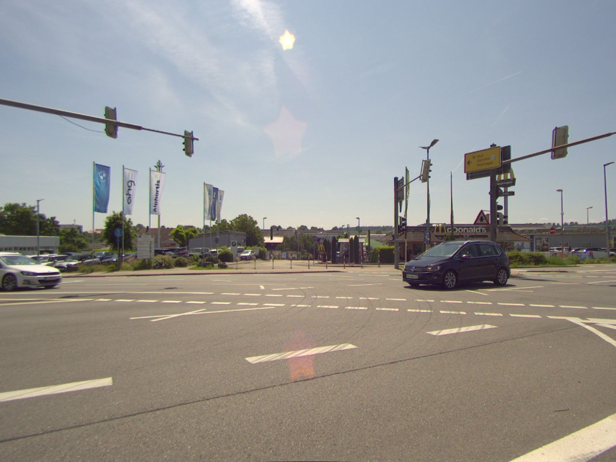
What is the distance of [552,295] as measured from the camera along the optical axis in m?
9.83

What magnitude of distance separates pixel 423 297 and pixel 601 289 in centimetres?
604

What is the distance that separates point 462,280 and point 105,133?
1356 cm

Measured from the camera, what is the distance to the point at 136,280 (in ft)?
52.4

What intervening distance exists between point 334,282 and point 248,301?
526 cm

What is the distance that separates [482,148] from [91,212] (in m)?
27.2

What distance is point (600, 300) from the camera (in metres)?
9.03

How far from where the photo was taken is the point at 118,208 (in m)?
31.3

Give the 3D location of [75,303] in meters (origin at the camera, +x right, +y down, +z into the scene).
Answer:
(-5.41, 1.63, 8.80)

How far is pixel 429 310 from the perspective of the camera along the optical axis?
25.5 feet

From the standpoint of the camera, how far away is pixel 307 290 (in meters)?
11.2

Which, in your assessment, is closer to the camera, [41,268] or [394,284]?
[394,284]

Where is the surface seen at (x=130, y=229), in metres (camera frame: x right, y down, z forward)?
(-14.98, -0.14, 32.01)

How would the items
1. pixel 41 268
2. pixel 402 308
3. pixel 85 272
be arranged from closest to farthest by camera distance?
1. pixel 402 308
2. pixel 41 268
3. pixel 85 272

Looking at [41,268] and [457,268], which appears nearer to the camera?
[457,268]

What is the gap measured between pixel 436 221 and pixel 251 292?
41115mm

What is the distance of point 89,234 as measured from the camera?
2858 centimetres

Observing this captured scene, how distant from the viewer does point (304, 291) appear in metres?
11.0

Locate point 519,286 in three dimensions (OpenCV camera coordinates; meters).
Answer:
(6.72, 1.69, 12.00)

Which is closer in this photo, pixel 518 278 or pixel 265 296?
pixel 265 296

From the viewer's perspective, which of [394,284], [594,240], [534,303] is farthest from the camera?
[594,240]

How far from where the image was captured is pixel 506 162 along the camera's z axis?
18.5 meters

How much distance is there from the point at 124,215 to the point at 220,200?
13247mm
